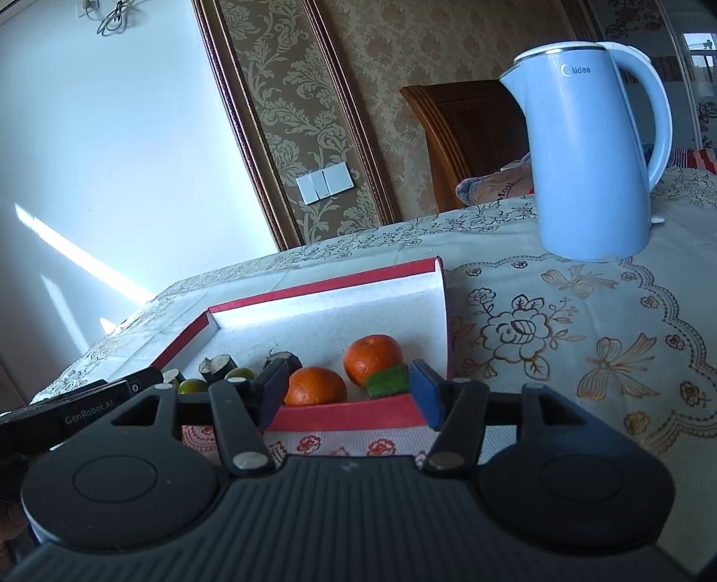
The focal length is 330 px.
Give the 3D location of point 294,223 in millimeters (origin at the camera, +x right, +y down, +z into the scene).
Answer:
(-167, -186, 1015)

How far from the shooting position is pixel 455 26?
115.3 centimetres

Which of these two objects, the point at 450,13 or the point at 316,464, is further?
the point at 450,13

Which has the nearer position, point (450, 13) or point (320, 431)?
point (320, 431)

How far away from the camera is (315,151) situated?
3.266 feet

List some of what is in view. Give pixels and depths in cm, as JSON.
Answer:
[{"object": "kettle", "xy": [592, 157], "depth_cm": 24.9}, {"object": "tray", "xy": [323, 283], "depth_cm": 38.3}]

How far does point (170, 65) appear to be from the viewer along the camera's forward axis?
2.576 ft

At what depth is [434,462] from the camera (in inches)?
2.21

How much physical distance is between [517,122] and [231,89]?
3.941 feet

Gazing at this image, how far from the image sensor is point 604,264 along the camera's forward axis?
0.27m

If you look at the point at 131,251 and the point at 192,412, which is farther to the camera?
the point at 131,251

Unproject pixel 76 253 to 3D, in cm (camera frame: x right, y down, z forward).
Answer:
(-87.8, -9.6, 81.5)

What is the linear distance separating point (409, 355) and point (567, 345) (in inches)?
4.99

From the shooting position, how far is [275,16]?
83.0cm

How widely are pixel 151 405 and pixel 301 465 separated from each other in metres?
0.05

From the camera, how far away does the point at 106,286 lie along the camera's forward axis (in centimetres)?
88.0

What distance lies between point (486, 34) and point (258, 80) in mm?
1215

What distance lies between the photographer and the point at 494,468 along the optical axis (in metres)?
0.05
